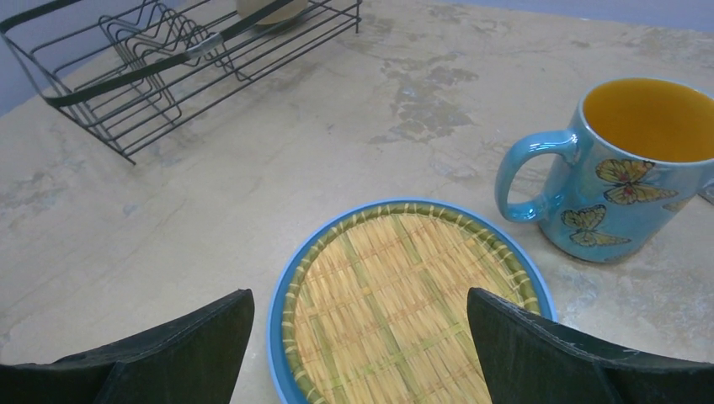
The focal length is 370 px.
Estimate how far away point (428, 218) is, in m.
0.304
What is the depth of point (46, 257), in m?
0.358
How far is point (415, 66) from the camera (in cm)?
48.5
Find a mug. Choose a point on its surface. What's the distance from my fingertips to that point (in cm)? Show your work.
Where the fingertips would meet: pixel (357, 296), depth ≈ 14.6 cm
Mug: pixel (641, 121), depth ≈ 26.0 cm
Forward = object depth − fingertip depth = 26.0 − 14.6 = 11.4 cm
Right of the fingertips ≈ 20.2 cm
Down from the fingertips ≈ -9.7 cm
Distance = √(forward² + right² + down²) = √(11.4² + 20.2² + (-9.7)²) = 25.1 cm
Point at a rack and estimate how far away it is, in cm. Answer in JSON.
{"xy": [114, 100], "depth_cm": 51.3}
